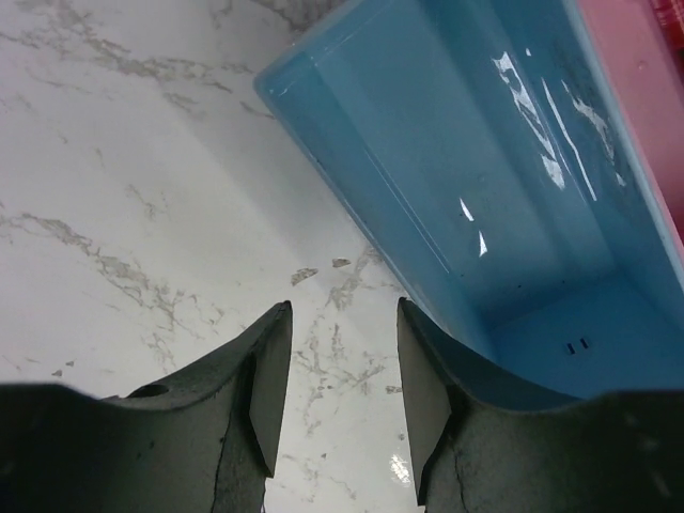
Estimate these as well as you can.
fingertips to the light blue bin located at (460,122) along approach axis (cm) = 7.6
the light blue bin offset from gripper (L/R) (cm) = right 4.9
